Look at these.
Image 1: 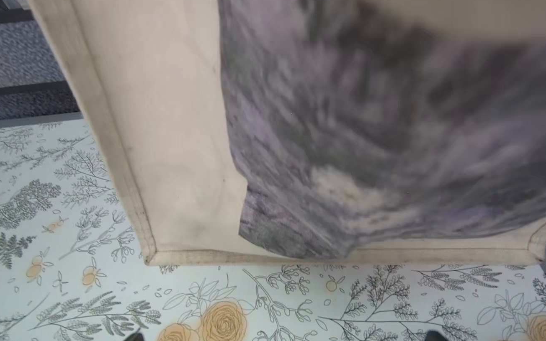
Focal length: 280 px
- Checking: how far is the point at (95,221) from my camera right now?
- 296 mm
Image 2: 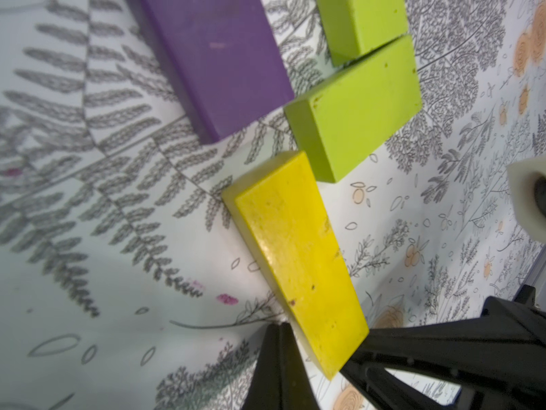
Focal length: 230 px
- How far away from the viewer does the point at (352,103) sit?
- 80 mm
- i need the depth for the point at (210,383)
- 86 mm
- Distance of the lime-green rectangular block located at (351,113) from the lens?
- 81 mm
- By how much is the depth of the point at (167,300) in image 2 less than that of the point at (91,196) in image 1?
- 241 mm
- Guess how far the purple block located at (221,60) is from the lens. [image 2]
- 57 mm
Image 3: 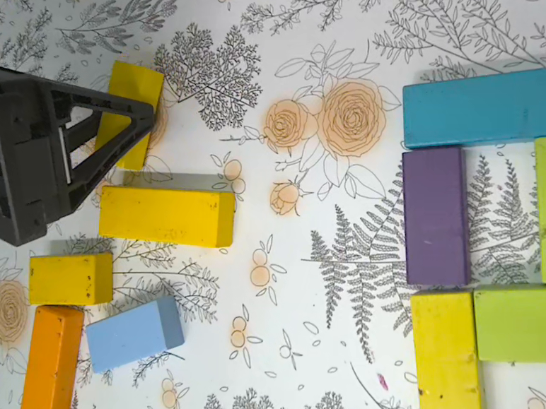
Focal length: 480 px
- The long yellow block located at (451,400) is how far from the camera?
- 213 mm
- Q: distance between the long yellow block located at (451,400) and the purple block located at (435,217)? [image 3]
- 79 mm
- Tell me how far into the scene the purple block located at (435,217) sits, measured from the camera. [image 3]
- 217 mm
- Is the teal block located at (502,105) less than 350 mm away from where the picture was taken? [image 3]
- Yes
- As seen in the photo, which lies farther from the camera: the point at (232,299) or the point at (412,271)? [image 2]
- The point at (412,271)
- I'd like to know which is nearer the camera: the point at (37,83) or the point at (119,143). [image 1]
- The point at (119,143)
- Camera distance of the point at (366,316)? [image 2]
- 130 mm
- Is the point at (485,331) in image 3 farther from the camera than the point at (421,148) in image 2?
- Yes
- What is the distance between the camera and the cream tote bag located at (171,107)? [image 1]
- 160 mm
